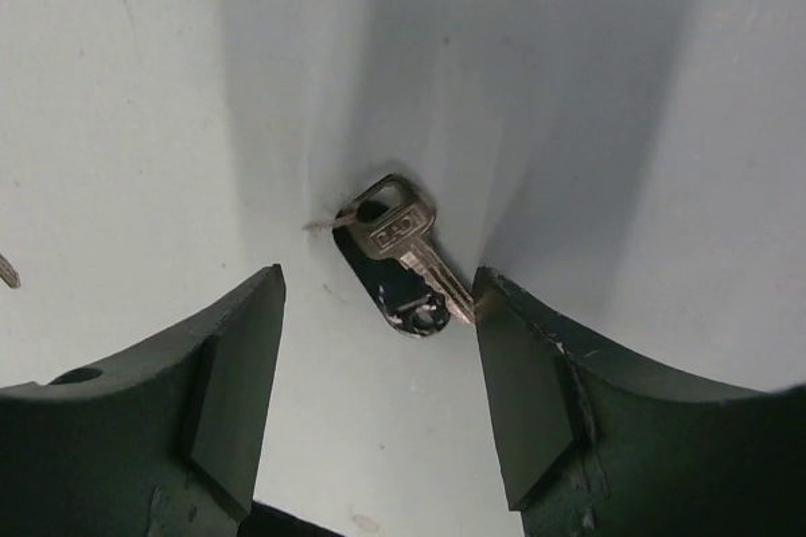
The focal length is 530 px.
The lateral move that lines the hand up with the silver key @ 398,234 is 0.6 centimetres right.
In the pointing direction, the distance still to close between the jaws and the silver key @ 398,234 is 0.8 centimetres.
